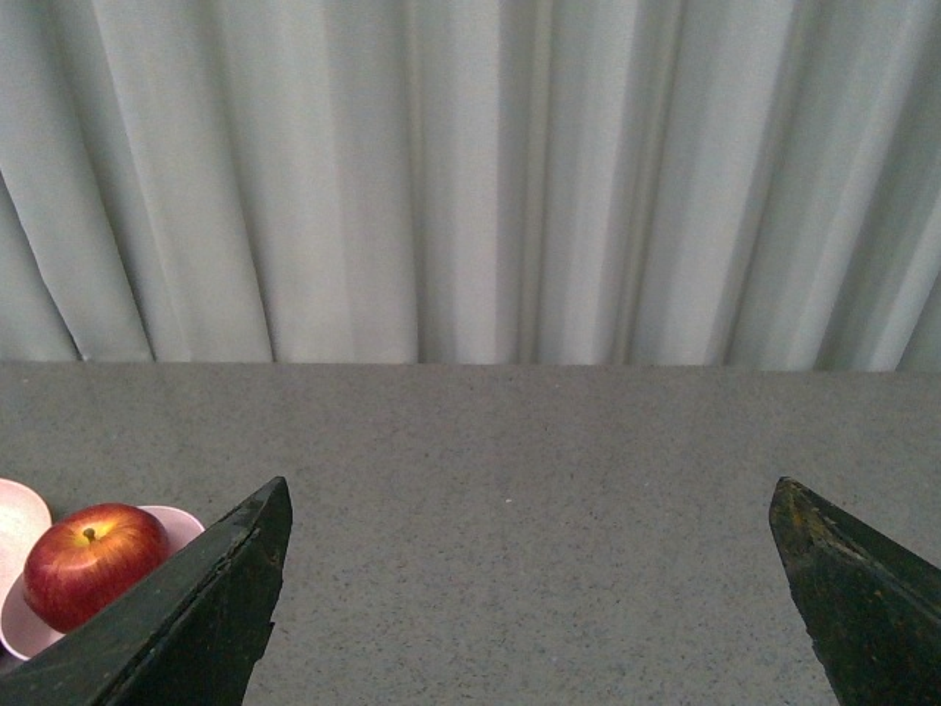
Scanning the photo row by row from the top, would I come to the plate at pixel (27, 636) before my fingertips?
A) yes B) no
B
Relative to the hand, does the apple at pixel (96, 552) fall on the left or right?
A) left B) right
A
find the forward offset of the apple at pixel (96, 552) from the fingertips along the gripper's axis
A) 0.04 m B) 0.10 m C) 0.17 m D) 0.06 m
C
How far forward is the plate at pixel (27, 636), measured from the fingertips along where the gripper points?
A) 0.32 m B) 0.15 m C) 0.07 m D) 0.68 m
B
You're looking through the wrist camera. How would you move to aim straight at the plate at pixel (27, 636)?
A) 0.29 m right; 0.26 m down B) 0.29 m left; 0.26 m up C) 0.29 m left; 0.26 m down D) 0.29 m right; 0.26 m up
C
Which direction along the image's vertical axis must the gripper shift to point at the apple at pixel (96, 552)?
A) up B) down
B
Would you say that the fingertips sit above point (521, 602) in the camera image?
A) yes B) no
A
